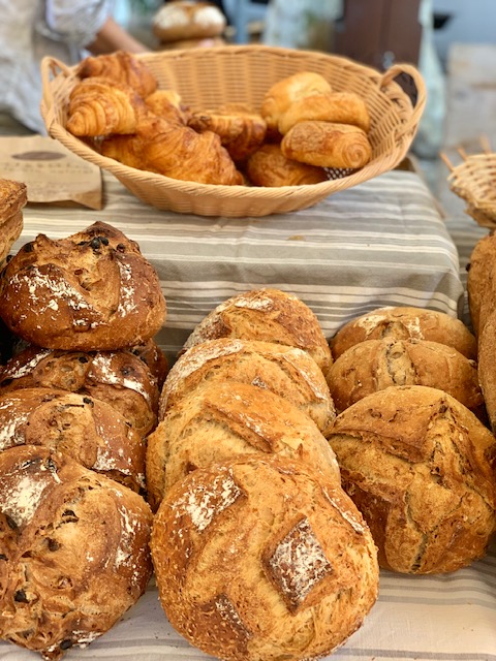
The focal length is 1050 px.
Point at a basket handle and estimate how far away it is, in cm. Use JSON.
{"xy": [415, 90], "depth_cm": 131.7}
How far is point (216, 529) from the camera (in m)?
0.87
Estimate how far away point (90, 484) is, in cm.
89.8
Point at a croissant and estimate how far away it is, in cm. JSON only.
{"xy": [175, 153], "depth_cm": 119.9}
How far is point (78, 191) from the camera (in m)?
1.28
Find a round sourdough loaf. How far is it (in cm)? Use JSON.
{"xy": [229, 433], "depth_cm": 94.1}
